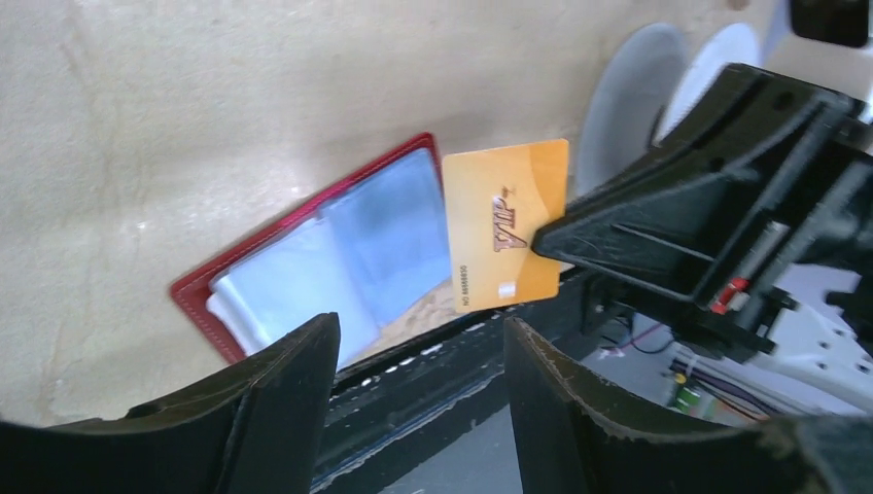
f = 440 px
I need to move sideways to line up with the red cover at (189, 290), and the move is 4.3 in to the left.
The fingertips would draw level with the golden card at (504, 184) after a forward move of 2.5 in.
